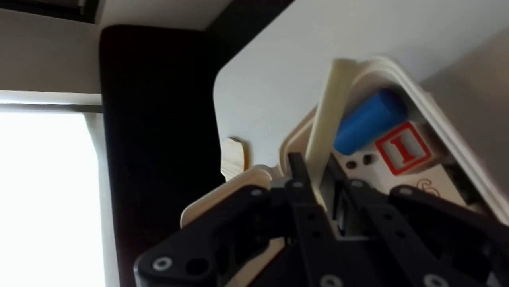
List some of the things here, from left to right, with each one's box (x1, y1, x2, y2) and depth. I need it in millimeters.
black chair: [99, 0, 293, 287]; 936 mm
white plastic container: [181, 57, 509, 286]; 223 mm
light wooden piece: [221, 138, 249, 181]; 451 mm
blue cylinder: [333, 89, 408, 155]; 219 mm
light wooden piece: [333, 144, 466, 206]; 190 mm
red letter block: [375, 122, 445, 175]; 200 mm

